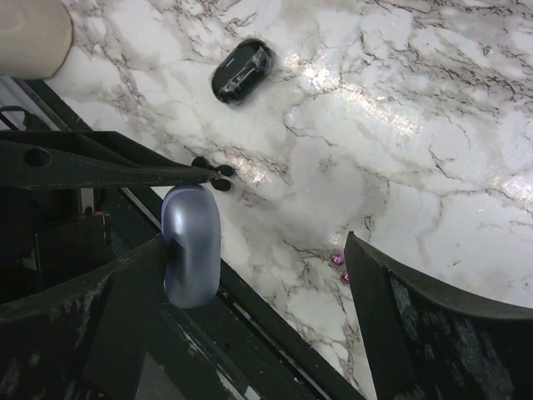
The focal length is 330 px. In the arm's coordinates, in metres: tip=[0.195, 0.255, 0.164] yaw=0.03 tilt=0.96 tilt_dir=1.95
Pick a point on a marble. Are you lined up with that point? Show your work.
Marble: pixel (386, 131)
Where the gripper would land if lowered vertically: (337, 224)
Error right in the picture ~ 0.041 m
Error up in the picture ~ 0.077 m
Picture right, in the arm's axes = (cos(yaw), sin(yaw)) = (cos(0.03), sin(0.03)) = (1.000, 0.030)
Picture up, in the arm's axes = (-sin(yaw), cos(yaw)) = (-0.030, 1.000)
Move = error right * picture right + error up * picture up = 0.041 * (1.000, 0.030) + 0.077 * (-0.030, 1.000) = (0.039, 0.078) m
New position = tip + move = (0.195, 0.255) + (0.039, 0.078) = (0.234, 0.333) m
Length of the move = sqrt(0.039**2 + 0.078**2) = 0.087 m
Lined up (within 0.02 m)? 0.087 >= 0.02, so no
